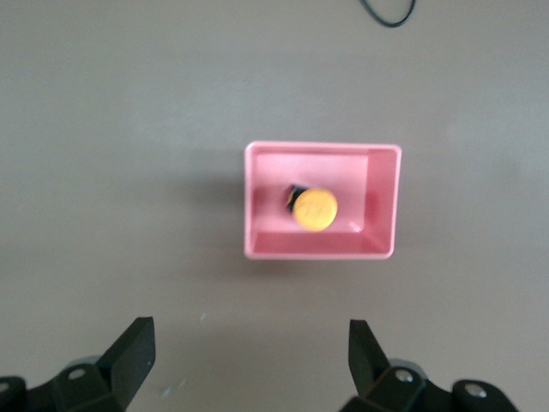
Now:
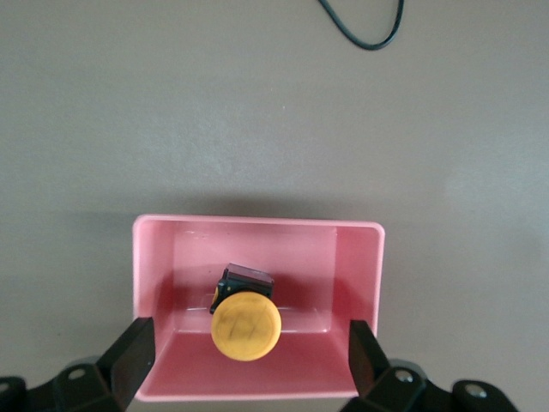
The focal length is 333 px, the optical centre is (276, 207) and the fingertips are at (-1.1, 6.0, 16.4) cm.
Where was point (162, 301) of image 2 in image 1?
[254, 203]
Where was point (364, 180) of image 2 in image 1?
[387, 122]
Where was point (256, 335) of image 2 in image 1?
[321, 214]
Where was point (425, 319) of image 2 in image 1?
[430, 224]
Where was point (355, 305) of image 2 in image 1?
[380, 206]
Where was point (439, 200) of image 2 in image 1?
[442, 137]
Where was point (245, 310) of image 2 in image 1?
[315, 199]
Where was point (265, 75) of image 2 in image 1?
[316, 50]
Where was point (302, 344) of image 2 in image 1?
[344, 236]
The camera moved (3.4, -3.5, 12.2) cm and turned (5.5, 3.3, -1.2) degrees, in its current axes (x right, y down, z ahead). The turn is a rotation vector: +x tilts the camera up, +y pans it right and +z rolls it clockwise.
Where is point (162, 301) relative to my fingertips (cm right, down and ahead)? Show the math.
In image 1: (254, 203)
Lens distortion: small
With the camera's turn undone = (254, 203) rotated by (-5.5, -3.3, 1.2) degrees = (234, 234)
Shift in x = 234 - 162 = 72 px
Pixels from centre = 234 - 276 = -42 px
Depth = (focal length × move right - pixels from centre × move ahead) / shift = (333 × 3.4 - (-42) × 12.2) / 72 = (1132.2 - (-512.4)) / 72 = 1644.6 / 72 = 22.8 cm
Right of the camera = (x - centre x) × depth / focal length = (162 - 276) × 22.8 / 333 = -7.8 cm
Down from the camera = (y - centre y) × depth / focal length = (301 - 207) × 22.8 / 333 = 6.4 cm
From the fingertips = (right, down, depth) - fingertips = (-7.8, 6.4, 22.8) - (-1.1, 6.0, 16.4) = (-6.7, 0.4, 6.4) cm
If I closed now, would that point be between the fingertips? no
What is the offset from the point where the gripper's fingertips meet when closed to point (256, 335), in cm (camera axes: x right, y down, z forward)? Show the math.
In image 1: (321, 214)
Lens distortion: small
With the camera's turn undone = (321, 214) rotated by (-5.5, -3.3, 1.2) degrees = (301, 247)
Shift in y = 247 - 335 = -88 px
Pixels from centre = 247 - 207 = 40 px
Depth = (focal length × move down - pixels from centre × move ahead) / shift = (333 × (-3.5) - 40 × 12.2) / (-88) = (-1165.5 - 488) / (-88) = -1653.5 / (-88) = 18.8 cm
Right of the camera = (x - centre x) × depth / focal length = (256 - 276) × 18.8 / 333 = -1.1 cm
Down from the camera = (y - centre y) × depth / focal length = (335 - 207) × 18.8 / 333 = 7.2 cm
From the fingertips = (right, down, depth) - fingertips = (-1.1, 7.2, 18.8) - (-1.1, 6.0, 16.4) = (0.0, 1.2, 2.4) cm
If I closed now, would that point be between the fingertips? no
